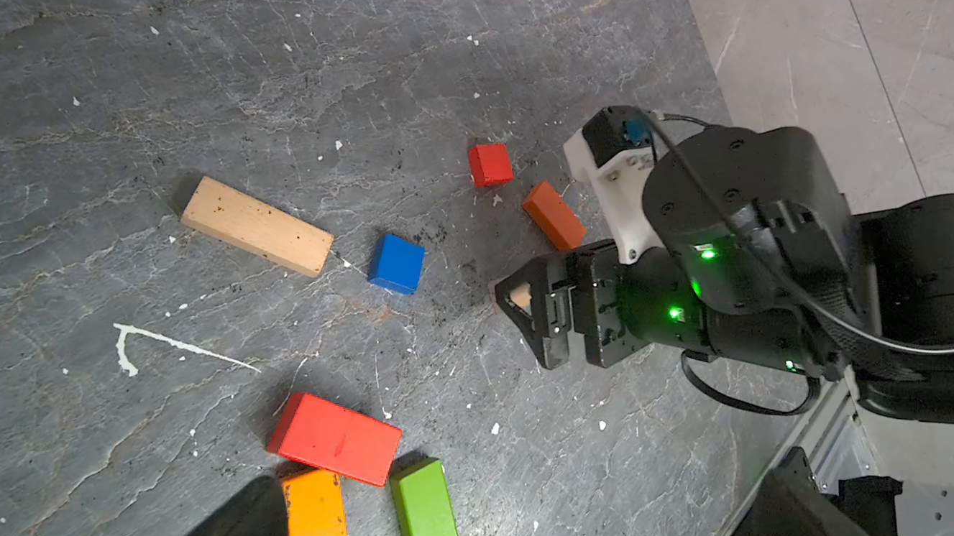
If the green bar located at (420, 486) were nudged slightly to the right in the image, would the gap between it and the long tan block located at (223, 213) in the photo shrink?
No
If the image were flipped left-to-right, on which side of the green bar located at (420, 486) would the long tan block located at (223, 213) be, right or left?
Right
